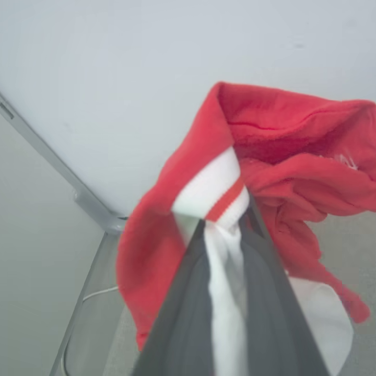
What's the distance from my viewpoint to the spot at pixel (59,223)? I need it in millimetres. It's about 708 millimetres away.
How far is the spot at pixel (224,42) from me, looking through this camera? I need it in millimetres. Its depth is about 400 millimetres.
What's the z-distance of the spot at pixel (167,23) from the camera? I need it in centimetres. Its depth is about 40.8 centimetres.
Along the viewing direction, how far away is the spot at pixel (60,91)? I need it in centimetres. About 59.0 centimetres.
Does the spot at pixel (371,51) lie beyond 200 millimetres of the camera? Yes
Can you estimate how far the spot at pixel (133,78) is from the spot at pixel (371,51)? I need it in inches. Roughly 16.5 inches in a straight line.
